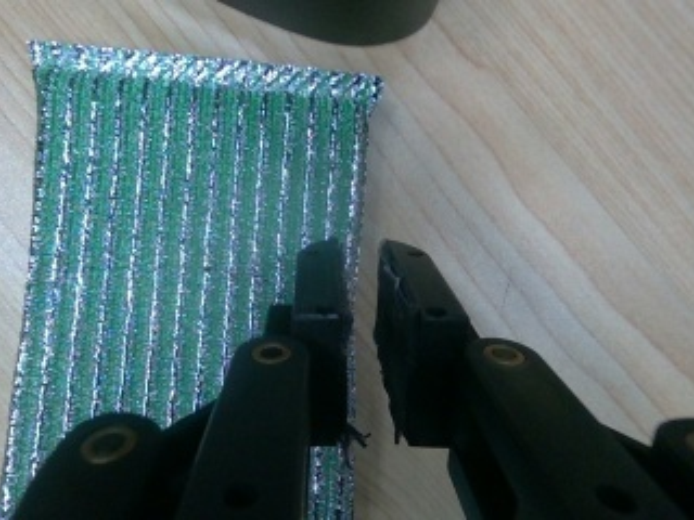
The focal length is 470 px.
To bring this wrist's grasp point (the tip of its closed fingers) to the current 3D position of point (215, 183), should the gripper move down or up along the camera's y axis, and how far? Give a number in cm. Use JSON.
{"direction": "up", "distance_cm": 2.5}

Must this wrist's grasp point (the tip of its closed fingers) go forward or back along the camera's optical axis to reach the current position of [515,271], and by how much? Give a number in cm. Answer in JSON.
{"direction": "forward", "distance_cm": 3.5}

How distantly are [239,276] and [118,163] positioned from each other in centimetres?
3.9

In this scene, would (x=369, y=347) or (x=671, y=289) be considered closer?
(x=369, y=347)

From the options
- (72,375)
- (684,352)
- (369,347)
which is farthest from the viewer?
(684,352)

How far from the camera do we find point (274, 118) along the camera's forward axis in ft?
0.382

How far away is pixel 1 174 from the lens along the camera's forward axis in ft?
0.407

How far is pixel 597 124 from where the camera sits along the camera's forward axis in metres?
0.155

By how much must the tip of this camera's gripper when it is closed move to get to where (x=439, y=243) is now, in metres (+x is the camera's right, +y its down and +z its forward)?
(0.027, -0.011, 0.031)

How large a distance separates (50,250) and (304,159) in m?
0.063

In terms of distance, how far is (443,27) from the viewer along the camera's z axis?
14.9 cm

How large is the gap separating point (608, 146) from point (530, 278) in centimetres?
5.0

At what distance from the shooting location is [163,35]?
0.439 ft

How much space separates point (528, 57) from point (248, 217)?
0.105 meters

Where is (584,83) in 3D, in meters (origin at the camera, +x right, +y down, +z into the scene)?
(0.075, -0.056, 0.155)

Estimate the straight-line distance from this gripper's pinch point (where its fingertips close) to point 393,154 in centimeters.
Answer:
5.1

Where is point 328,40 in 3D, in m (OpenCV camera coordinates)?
(-0.006, -0.066, 0.141)

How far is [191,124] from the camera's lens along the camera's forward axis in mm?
112

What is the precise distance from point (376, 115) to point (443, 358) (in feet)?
0.294

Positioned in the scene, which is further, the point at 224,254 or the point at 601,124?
the point at 601,124

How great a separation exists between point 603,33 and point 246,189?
129 millimetres

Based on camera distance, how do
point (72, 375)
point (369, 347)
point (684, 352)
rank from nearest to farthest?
1. point (72, 375)
2. point (369, 347)
3. point (684, 352)

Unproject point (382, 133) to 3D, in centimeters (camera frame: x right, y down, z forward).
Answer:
(1.0, -3.8, 14.3)

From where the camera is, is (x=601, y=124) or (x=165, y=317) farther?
(x=601, y=124)

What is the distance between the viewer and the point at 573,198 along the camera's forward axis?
0.499ft

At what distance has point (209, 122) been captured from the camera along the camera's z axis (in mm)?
113

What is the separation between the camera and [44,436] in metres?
0.100
